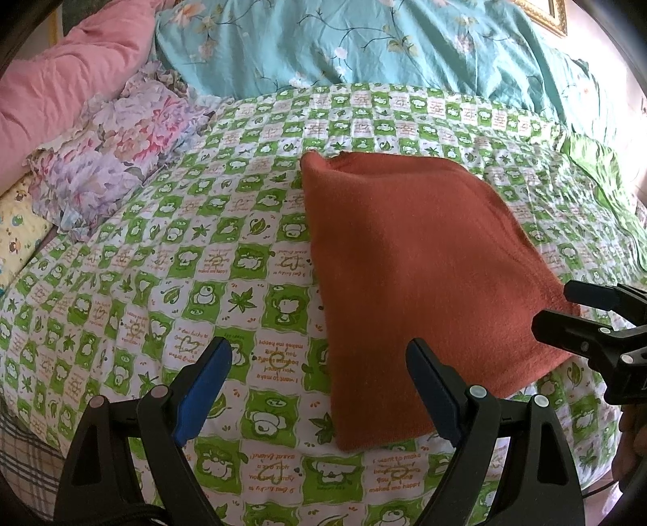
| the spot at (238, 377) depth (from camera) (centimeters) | 17.4 |
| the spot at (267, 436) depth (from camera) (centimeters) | 14.2 |
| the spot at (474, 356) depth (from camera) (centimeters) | 13.6 |
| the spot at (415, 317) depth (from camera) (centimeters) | 15.8 |
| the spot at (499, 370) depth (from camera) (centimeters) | 12.8 |
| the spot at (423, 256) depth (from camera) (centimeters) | 18.6 |
